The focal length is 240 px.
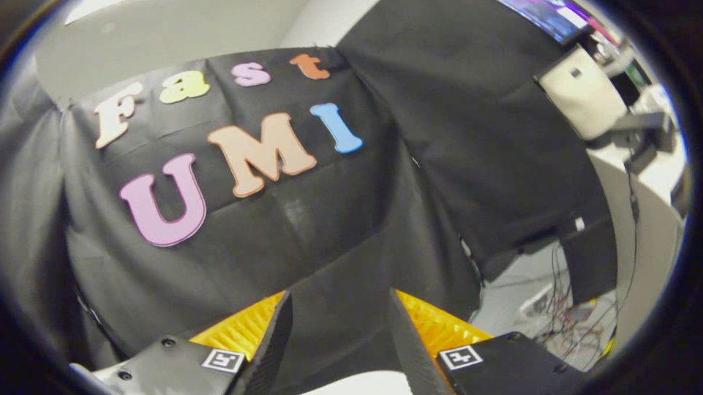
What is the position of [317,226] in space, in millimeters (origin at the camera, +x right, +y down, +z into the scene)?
(-116, 112, 799)

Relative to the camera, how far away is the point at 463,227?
1.15 m

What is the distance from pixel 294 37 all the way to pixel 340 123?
1.08 m

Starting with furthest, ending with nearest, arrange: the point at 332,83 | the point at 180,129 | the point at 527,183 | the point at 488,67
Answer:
the point at 332,83 > the point at 527,183 > the point at 488,67 > the point at 180,129

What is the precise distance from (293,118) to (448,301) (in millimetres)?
1091

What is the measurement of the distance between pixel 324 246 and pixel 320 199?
0.632 feet

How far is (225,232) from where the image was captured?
2.170ft

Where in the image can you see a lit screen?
(546,12)

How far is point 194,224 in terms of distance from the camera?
0.62 metres

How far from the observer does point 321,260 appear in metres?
0.76

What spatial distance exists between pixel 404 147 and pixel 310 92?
1.828 ft

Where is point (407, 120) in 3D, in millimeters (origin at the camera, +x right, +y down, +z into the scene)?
(296, -468, 1185)

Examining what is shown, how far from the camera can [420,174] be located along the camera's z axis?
1152 mm

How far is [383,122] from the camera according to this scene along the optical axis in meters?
1.16

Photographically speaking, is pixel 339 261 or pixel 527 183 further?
pixel 527 183

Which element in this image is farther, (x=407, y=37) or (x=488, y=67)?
(x=407, y=37)

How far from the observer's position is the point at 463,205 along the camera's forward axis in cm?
115.3

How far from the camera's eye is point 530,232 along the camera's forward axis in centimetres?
99.9
